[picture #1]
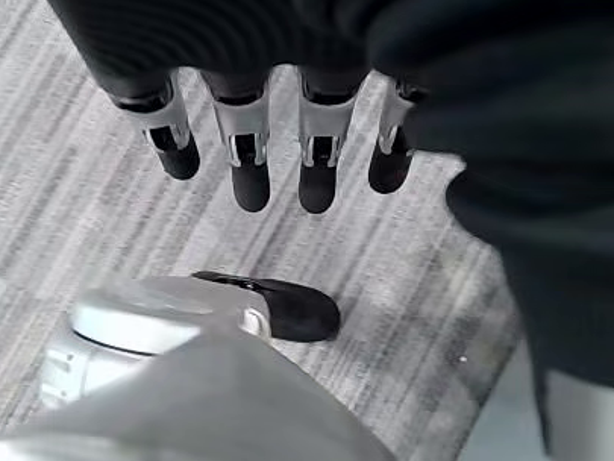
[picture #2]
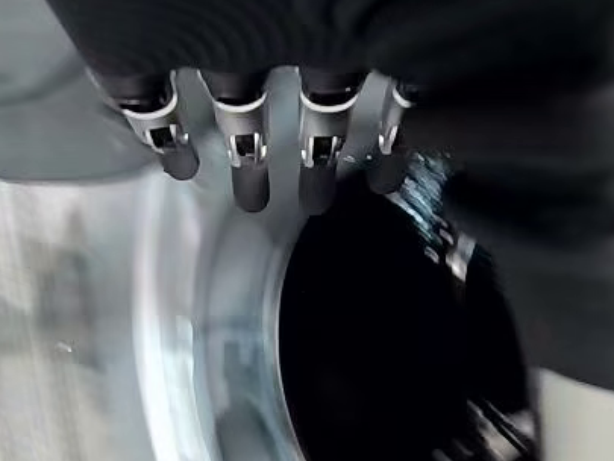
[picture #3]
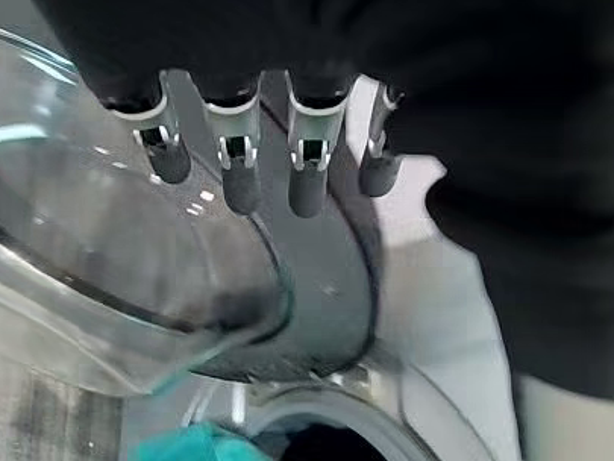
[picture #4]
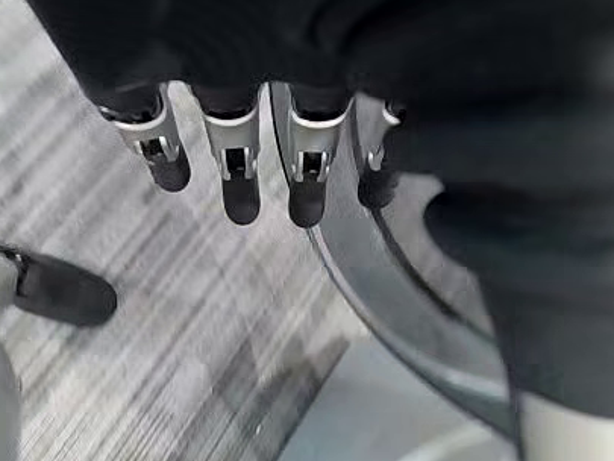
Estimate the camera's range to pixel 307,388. approximately 62.6 cm
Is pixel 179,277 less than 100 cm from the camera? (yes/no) yes
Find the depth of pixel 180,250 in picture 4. approximately 56.2 cm
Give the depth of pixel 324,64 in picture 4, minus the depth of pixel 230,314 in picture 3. -27.2 cm
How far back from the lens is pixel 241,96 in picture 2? approximately 12.8 cm
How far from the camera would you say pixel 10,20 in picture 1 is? approximately 59.8 cm
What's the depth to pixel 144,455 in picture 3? approximately 58.3 cm
